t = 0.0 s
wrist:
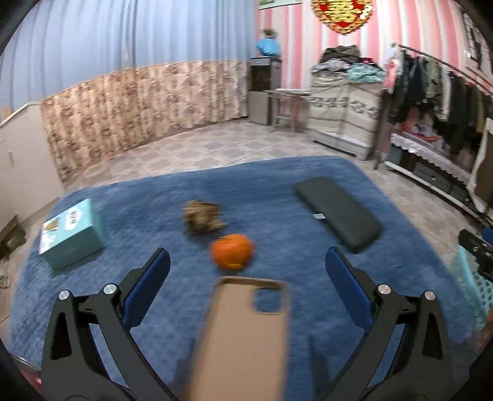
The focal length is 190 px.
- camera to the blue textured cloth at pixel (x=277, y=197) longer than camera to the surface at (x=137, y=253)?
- Yep
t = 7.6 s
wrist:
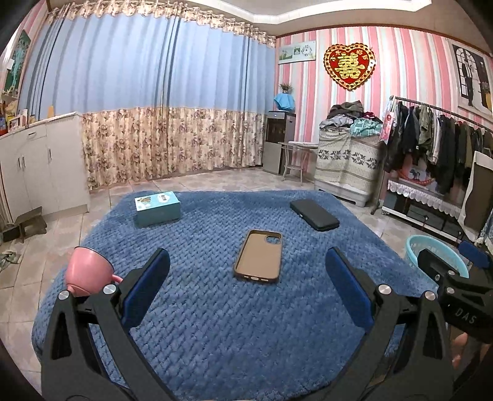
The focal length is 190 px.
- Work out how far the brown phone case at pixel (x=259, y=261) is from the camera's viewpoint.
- 0.3 m
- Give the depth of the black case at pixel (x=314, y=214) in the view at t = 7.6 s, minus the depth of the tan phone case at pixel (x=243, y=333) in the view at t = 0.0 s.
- 0.4 m
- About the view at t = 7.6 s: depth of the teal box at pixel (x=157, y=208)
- 0.4 m
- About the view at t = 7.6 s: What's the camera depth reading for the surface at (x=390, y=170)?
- 1.6 m
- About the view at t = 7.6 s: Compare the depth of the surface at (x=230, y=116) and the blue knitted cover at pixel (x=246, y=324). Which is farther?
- The surface at (x=230, y=116)
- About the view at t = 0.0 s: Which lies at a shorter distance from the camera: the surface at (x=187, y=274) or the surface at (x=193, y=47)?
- The surface at (x=187, y=274)
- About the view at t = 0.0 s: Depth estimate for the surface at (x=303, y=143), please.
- 2.0 m
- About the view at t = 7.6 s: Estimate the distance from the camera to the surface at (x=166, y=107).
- 2.1 m
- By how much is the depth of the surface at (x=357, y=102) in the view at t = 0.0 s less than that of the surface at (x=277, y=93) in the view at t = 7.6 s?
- 1.5 m
